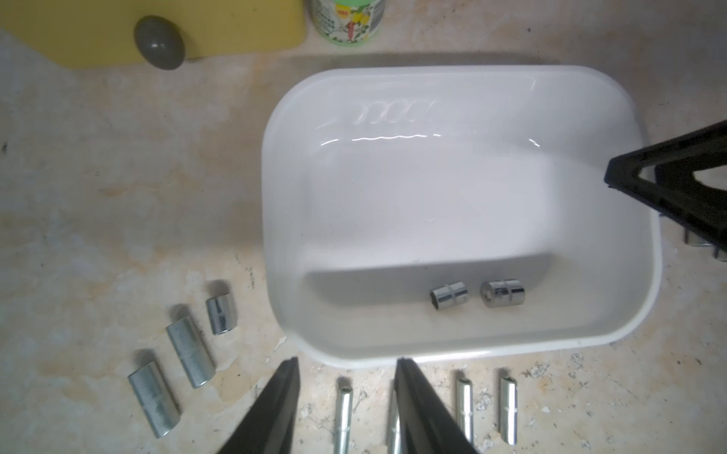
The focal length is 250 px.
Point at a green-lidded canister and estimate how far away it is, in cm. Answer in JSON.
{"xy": [347, 21], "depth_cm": 19.3}
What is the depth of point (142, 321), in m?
0.199
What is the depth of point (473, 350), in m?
0.149
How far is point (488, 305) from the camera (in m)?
0.209
